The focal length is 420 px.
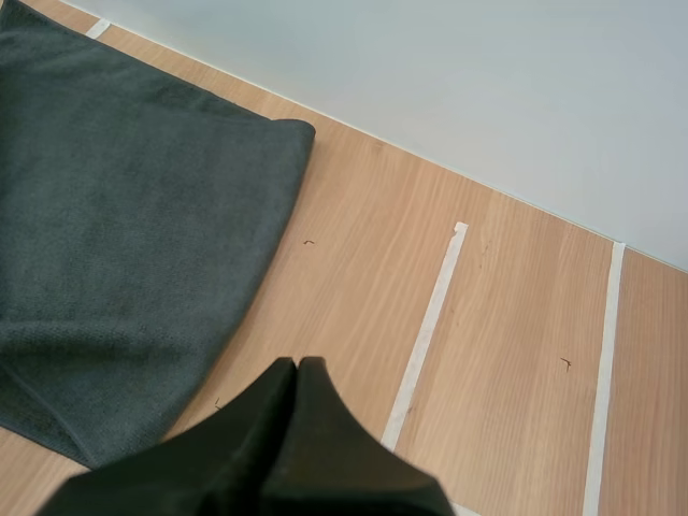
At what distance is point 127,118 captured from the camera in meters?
0.409

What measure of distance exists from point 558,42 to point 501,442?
1.004ft

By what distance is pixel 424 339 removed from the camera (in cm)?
36.2

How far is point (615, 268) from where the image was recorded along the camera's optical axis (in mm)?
423

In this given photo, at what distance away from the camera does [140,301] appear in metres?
0.335

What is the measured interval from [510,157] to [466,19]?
140 millimetres

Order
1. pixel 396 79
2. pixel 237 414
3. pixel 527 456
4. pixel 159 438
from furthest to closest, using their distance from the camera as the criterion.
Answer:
pixel 396 79, pixel 527 456, pixel 159 438, pixel 237 414

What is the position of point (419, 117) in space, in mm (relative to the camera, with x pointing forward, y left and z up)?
(407, -71, 140)

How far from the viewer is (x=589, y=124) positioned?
340mm

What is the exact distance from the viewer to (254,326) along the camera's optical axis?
345mm

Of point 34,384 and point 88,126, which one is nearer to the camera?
point 34,384

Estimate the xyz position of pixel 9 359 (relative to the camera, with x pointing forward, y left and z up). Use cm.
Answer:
(30.1, 24.5, -7.2)

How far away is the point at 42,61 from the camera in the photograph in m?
0.421

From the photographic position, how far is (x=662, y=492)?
0.336m

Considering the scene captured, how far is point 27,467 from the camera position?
0.282 meters

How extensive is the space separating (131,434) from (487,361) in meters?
0.283

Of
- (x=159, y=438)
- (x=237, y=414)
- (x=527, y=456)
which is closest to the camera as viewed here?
(x=237, y=414)

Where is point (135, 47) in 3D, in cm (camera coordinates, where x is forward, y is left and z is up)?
(45.4, 23.2, 23.4)

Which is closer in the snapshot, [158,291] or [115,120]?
[158,291]

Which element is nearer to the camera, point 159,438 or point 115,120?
point 159,438

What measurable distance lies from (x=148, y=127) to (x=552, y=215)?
0.420 m

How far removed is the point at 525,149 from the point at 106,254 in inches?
15.00

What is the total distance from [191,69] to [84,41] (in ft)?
0.376
